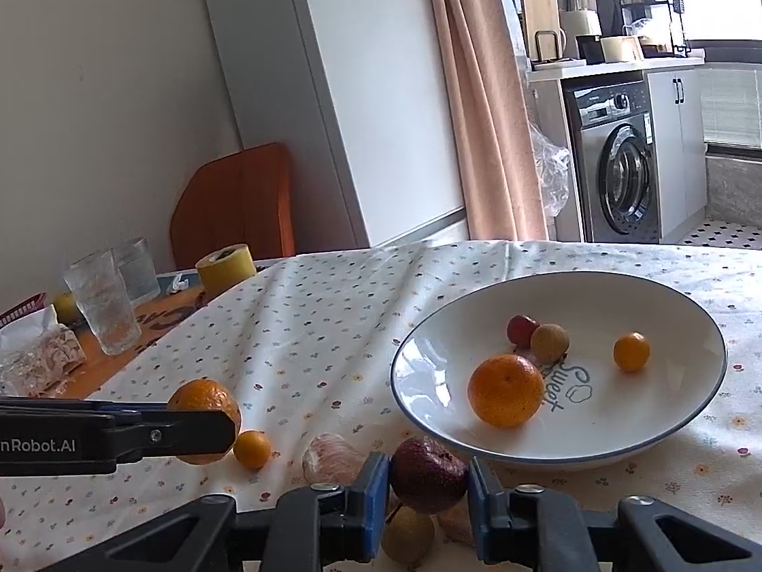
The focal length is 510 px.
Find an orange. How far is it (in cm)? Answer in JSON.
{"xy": [505, 389], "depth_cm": 28.4}
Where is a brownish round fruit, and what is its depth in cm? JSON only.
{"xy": [547, 340], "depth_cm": 34.0}
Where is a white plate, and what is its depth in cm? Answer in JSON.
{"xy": [600, 415], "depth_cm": 29.0}
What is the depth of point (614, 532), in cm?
8.5
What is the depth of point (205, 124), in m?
1.326
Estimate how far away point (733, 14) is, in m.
1.895
